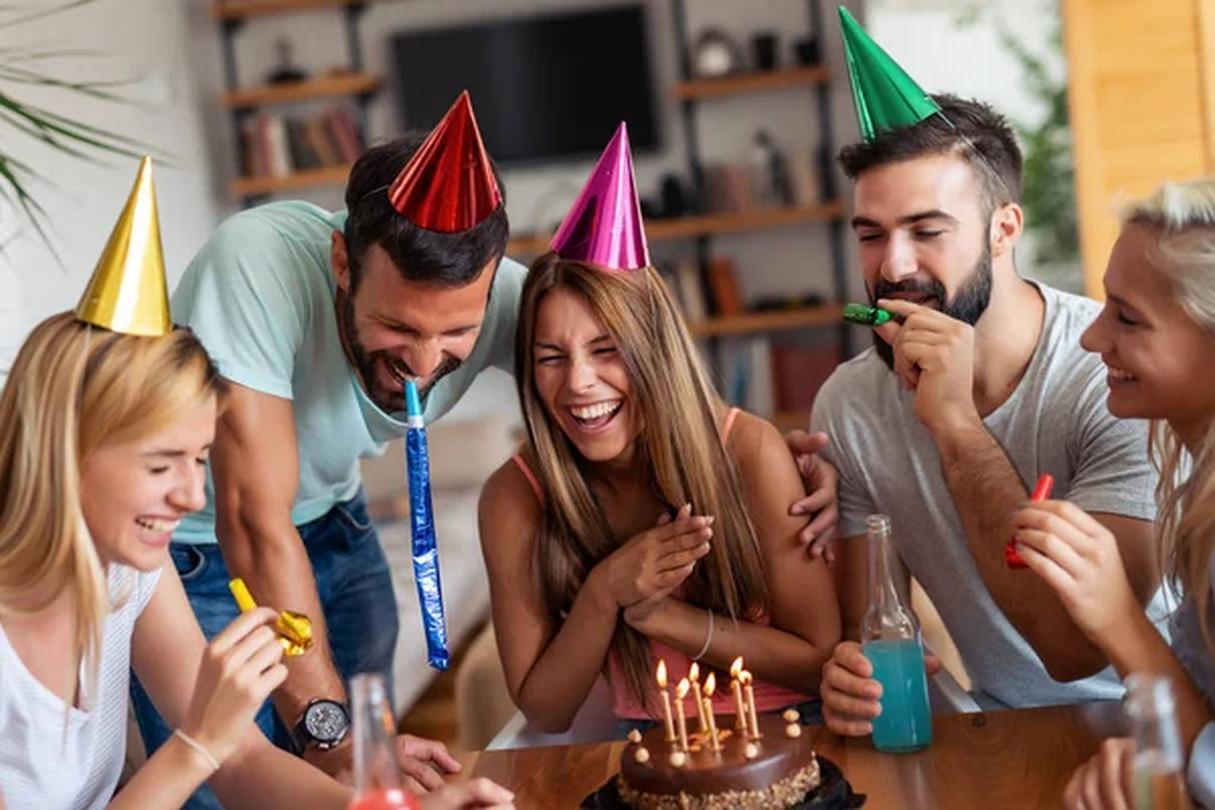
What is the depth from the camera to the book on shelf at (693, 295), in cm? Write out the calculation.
Edge pixels: (682, 259), (699, 322)
Physical size across the line of sight ≈ 27.6 cm
Size in pixels = √((699 - 682)² + (322 - 259)²) = 65 px
Focal length ≈ 1490 px
Distance from the camera = focal length · physical size / size in pixels = 1490 · 27.6 / 65 = 632.7 cm
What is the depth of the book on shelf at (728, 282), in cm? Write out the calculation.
Edge pixels: (717, 256), (733, 315)
Physical size across the line of sight ≈ 25.8 cm
Size in pixels = √((733 - 717)² + (315 - 256)²) = 61 px
Distance from the camera = focal length · physical size / size in pixels = 1490 · 25.8 / 61 = 630.2 cm
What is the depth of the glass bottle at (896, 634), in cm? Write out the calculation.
Edge pixels: (878, 515), (904, 753)
Physical size across the line of sight ≈ 27.6 cm
Size in pixels = √((904 - 878)² + (753 - 515)²) = 239 px
Distance from the camera = focal length · physical size / size in pixels = 1490 · 27.6 / 239 = 172.1 cm
